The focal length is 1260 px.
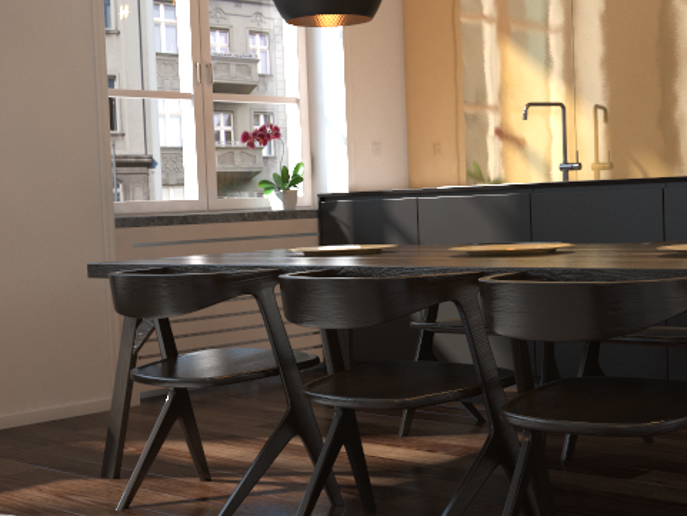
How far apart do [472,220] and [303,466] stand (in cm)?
185

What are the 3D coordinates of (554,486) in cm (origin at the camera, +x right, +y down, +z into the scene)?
(61, 66, 362)

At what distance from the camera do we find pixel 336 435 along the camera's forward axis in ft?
10.7

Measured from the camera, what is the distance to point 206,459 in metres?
4.21

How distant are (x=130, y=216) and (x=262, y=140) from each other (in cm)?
74

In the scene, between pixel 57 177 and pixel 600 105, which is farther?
pixel 600 105

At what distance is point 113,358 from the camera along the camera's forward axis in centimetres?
535

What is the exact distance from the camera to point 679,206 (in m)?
4.83

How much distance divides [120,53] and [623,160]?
48758 mm

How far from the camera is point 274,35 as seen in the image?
203 feet

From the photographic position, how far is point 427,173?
6.62 m

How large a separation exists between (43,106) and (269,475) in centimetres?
201

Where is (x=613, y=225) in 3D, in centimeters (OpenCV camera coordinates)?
(108, -13, 504)

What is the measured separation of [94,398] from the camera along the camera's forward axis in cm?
530

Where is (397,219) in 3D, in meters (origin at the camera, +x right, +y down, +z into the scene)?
(0.25, -0.18, 5.84)

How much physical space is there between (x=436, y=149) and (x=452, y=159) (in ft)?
0.38

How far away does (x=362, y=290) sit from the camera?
110 inches

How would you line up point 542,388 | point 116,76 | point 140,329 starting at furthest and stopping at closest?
point 116,76 → point 140,329 → point 542,388

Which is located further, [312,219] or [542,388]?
[312,219]

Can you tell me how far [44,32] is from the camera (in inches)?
202

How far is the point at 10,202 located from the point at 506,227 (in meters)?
2.05

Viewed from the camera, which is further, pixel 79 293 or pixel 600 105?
pixel 600 105

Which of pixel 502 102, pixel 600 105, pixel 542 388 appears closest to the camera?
pixel 542 388
